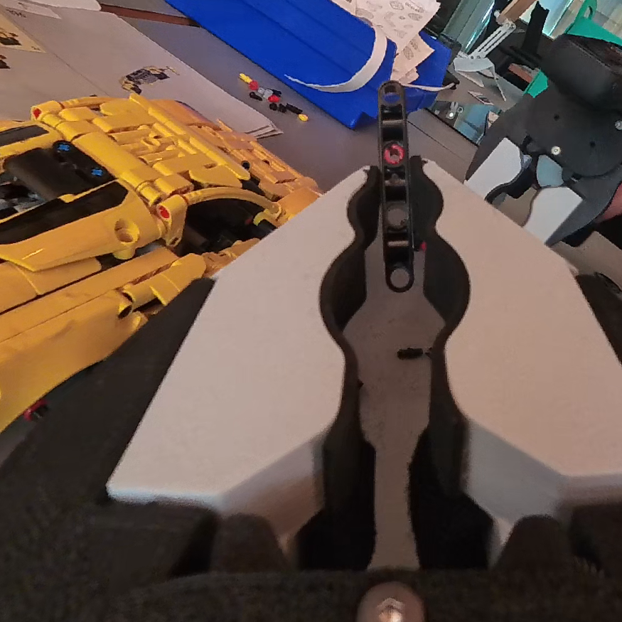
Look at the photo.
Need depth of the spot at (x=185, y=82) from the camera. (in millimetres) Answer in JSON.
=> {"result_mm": 479}
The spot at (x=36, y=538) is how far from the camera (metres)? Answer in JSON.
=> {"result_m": 0.070}
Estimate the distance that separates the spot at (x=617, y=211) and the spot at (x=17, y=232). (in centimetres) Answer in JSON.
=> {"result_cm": 36.8}
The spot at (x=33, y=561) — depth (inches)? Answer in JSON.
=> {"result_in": 2.7}
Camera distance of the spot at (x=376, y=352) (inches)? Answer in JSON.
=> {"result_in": 12.5}
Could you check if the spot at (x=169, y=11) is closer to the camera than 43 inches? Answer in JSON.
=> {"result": true}
